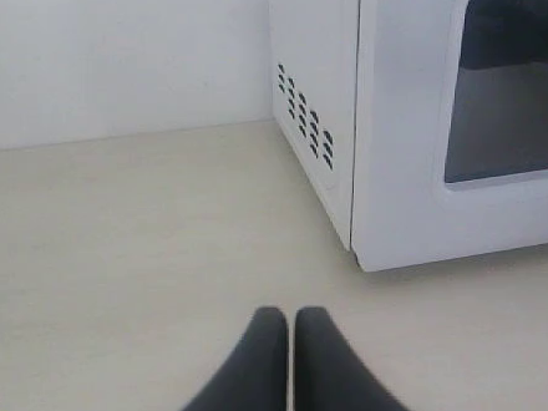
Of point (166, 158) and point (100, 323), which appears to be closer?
point (100, 323)

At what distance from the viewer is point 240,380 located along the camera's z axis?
0.086m

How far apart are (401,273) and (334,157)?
0.090m

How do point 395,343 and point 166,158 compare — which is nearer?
point 395,343

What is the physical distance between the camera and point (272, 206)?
0.493m

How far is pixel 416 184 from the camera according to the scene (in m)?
0.362

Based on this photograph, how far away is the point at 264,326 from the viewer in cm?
10.7

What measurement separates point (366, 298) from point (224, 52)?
307mm

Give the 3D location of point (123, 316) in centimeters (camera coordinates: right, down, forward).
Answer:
(-9.4, 7.0, 38.8)

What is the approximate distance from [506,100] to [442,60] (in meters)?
0.072

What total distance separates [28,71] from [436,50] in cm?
39.7

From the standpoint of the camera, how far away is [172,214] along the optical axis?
19.31 inches

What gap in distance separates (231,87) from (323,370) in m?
0.542

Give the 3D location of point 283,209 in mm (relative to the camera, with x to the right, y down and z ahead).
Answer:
(7, 3, 486)

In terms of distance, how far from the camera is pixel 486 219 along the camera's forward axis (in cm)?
39.0

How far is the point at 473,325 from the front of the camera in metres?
0.360

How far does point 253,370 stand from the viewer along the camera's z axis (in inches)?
3.51

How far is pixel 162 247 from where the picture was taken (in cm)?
45.2

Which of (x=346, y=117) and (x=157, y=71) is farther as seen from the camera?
(x=157, y=71)

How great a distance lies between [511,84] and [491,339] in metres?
0.152

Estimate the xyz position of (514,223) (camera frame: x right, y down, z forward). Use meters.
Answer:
(0.158, 0.012, 0.397)
